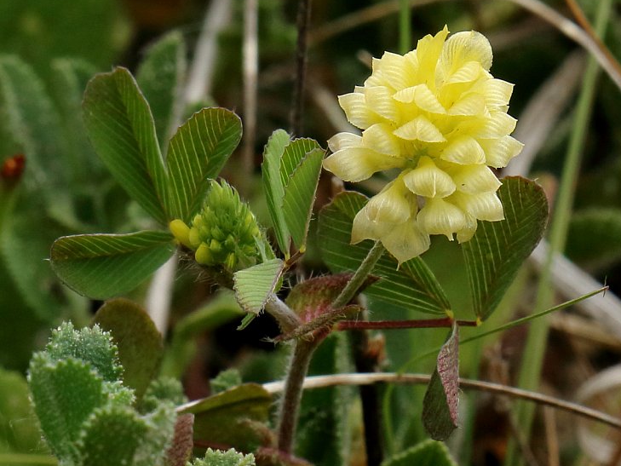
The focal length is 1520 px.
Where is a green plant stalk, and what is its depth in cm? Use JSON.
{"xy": [287, 444], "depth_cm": 10.5}
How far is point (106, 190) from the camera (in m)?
0.144
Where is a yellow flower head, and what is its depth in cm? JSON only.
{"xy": [428, 143], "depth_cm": 9.1}
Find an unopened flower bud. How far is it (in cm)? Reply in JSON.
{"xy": [221, 230], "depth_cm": 9.3}
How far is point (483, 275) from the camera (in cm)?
10.4
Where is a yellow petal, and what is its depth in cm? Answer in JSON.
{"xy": [359, 163], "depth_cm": 9.3}
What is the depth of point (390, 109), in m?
0.091
